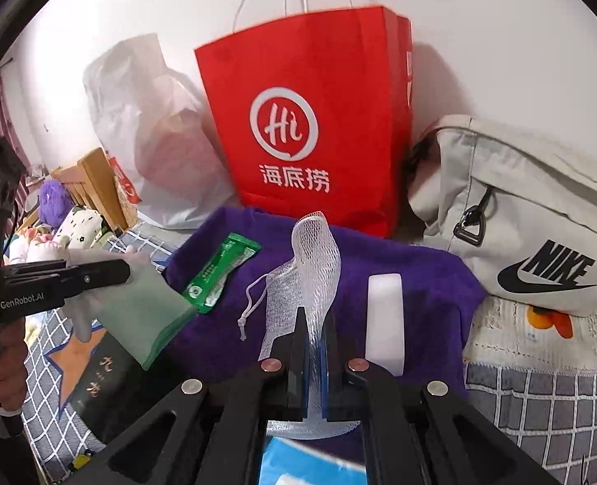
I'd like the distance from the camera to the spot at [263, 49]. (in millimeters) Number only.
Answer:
197
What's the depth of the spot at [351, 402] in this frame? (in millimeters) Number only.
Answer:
64
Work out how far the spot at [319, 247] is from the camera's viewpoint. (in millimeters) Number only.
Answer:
138
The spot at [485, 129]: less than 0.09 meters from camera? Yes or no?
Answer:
No.
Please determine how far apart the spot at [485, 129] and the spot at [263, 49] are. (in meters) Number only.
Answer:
0.223
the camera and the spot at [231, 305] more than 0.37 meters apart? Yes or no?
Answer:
No.
